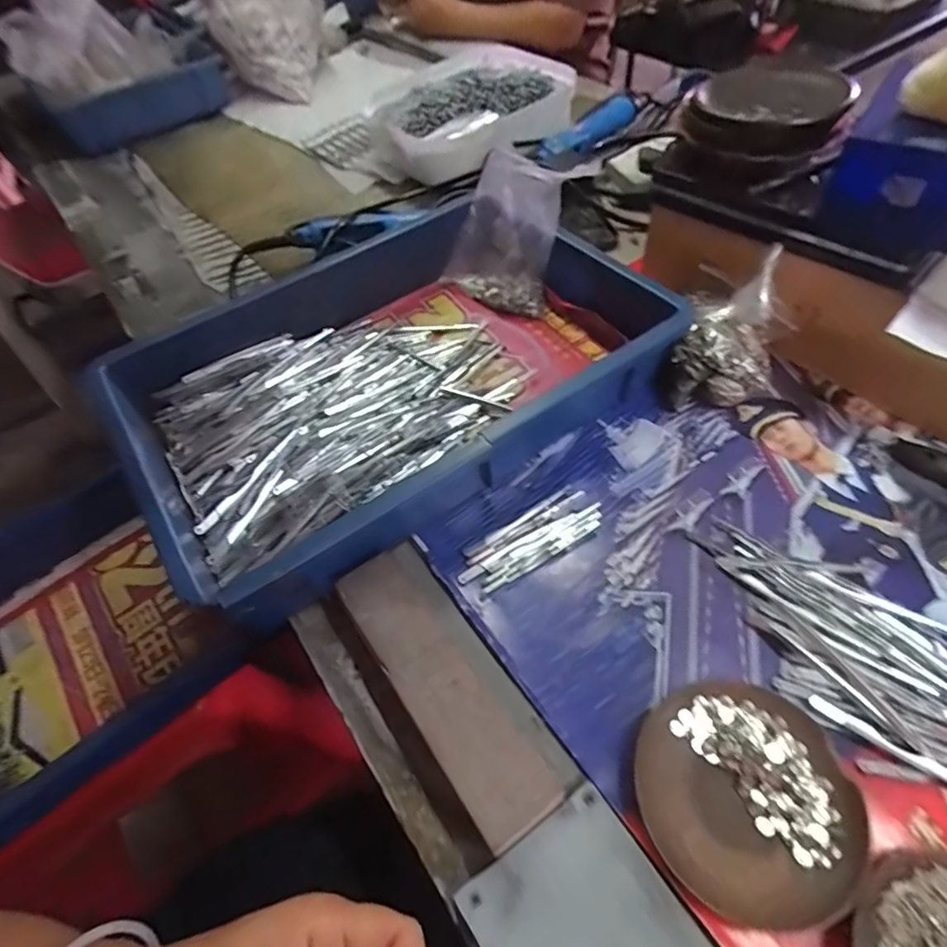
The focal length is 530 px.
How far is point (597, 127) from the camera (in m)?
0.70
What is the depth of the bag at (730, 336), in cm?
44.8
